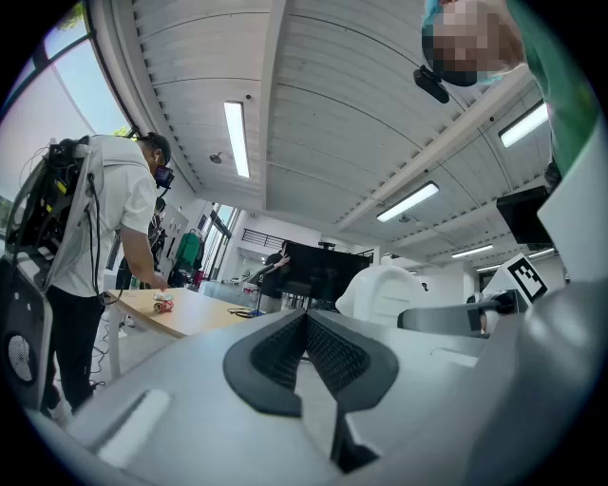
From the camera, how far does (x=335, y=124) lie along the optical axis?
1.38m

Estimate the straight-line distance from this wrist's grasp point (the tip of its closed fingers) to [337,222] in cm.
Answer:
371.5

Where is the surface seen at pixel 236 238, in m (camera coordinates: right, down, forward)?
(-2.479, -0.105, 5.117)

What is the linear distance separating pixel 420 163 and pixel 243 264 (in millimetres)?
6269

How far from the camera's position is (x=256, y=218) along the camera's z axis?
5459mm

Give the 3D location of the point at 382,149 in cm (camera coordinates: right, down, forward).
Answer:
(104.2, -119.4, 151.9)

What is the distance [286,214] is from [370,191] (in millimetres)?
2038

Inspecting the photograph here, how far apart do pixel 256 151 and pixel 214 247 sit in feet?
14.31

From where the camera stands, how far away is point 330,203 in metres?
2.96

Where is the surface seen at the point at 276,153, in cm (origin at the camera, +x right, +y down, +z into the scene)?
(-37.8, -134.7, 196.0)

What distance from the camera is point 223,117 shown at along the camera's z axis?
4.566 feet

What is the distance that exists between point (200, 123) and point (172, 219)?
169.3 centimetres

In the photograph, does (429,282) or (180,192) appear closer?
(180,192)

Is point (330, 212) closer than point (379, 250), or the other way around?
point (330, 212)

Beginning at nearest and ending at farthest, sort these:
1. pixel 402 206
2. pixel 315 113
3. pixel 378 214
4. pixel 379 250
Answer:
pixel 315 113, pixel 402 206, pixel 378 214, pixel 379 250

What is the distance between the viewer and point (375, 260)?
3859 mm

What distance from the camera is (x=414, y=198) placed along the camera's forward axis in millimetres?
1669

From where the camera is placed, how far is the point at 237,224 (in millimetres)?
5092

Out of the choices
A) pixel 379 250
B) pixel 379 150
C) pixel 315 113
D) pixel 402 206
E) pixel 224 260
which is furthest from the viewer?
pixel 224 260

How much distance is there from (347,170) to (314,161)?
1.688ft

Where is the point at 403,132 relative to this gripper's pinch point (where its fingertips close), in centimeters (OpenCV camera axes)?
(116.5, -131.8, 109.5)

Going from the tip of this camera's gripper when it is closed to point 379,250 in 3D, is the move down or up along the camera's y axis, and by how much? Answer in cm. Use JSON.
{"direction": "down", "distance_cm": 19.7}

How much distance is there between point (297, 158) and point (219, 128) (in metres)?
1.24

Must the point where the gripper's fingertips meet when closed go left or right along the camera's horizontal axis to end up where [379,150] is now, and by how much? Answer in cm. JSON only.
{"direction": "right", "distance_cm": 100.3}

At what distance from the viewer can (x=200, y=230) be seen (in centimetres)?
381.2

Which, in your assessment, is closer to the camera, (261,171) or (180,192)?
(261,171)

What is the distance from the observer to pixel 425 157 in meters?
1.26
